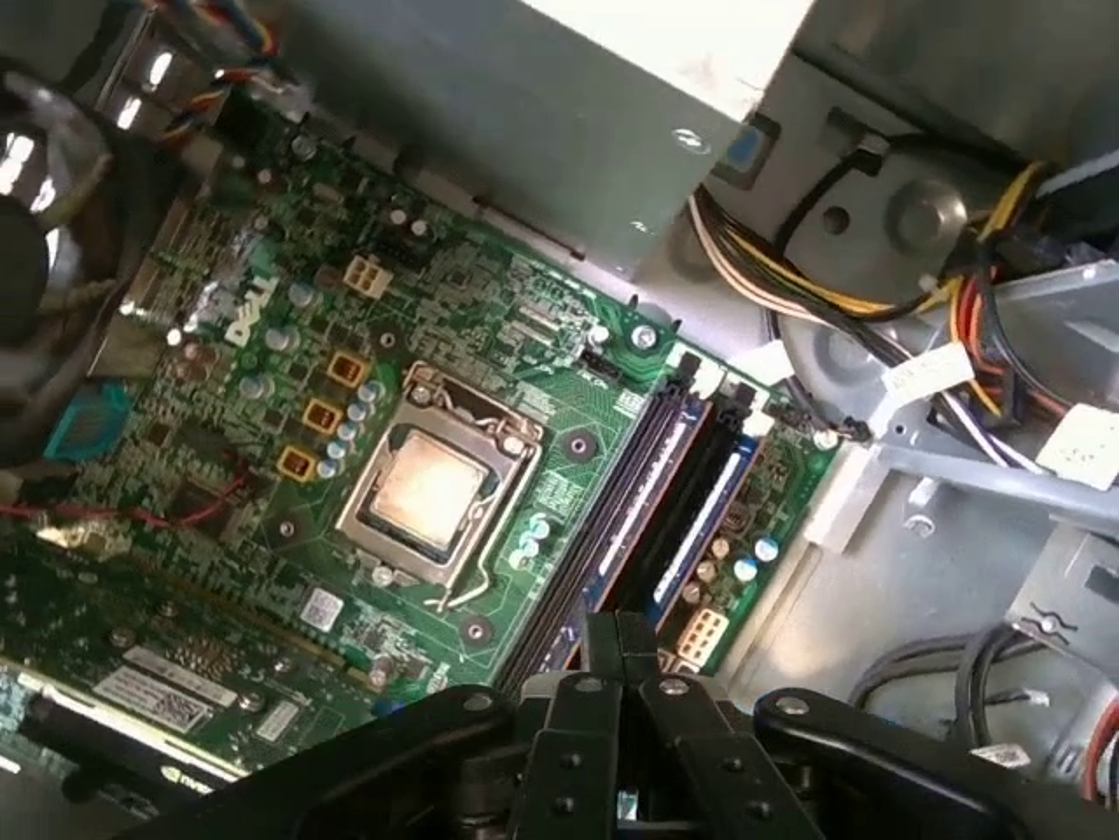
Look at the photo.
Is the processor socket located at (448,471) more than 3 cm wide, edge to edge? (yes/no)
yes
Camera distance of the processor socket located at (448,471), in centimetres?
~23.6 cm
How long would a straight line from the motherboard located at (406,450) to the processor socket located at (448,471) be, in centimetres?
~1.6 cm
